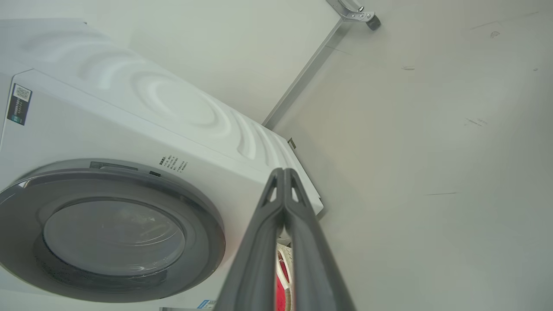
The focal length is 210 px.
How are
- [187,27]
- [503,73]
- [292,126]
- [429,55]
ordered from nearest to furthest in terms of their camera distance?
[503,73]
[429,55]
[187,27]
[292,126]

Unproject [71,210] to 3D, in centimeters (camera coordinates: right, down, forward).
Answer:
(-45.6, 8.4, 45.5)

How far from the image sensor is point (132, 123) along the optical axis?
390 mm

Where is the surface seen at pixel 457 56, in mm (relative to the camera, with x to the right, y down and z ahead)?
(457, -292, 505)

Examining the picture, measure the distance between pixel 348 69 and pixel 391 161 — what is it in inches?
19.60

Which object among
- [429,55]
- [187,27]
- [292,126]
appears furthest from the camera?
[292,126]

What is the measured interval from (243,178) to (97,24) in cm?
77.7

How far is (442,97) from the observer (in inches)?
19.74

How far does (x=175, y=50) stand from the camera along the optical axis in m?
0.819

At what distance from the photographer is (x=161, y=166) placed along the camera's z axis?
1.414ft

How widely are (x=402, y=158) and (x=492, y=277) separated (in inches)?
11.63

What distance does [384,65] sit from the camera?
69.8cm

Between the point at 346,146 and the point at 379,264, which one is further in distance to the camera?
the point at 346,146

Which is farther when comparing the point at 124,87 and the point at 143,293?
the point at 143,293

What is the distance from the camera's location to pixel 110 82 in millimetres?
440

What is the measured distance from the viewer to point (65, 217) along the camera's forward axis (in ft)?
1.492

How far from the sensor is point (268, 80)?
0.994 metres

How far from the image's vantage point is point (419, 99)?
1.806ft

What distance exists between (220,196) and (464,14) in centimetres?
79.8

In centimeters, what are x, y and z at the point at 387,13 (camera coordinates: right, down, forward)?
(43.0, -61.4, 78.1)

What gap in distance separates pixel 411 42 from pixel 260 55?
0.574 m

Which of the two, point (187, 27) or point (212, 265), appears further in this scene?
point (187, 27)

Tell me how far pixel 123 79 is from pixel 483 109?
0.801m
